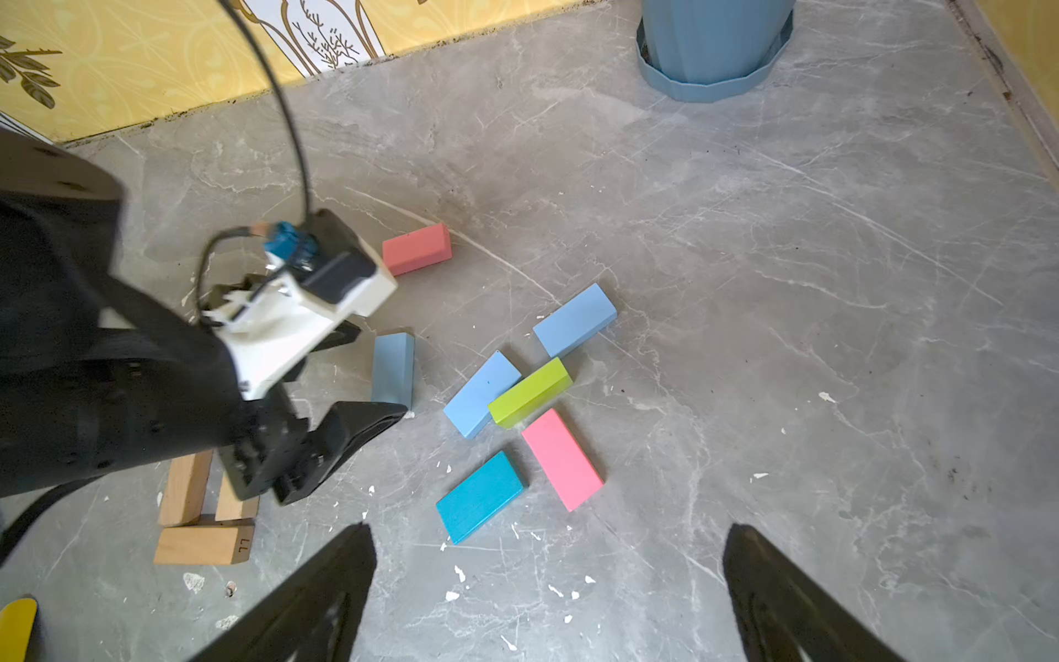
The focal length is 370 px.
Question: Sanity check: how long is the teal block at x=479, y=496 really?
Answer: Roughly 0.06 m

Question: Does the teal block at x=479, y=496 measure wider than 0.04 m across? Yes or no?
Answer: No

Question: In this picture, how far from the camera is the green block at x=529, y=392?
Answer: Roughly 0.26 m

Question: Could you tell me how far apart the pink block at x=561, y=457 and the table at x=802, y=286 really are?
Answer: Roughly 0.22 m

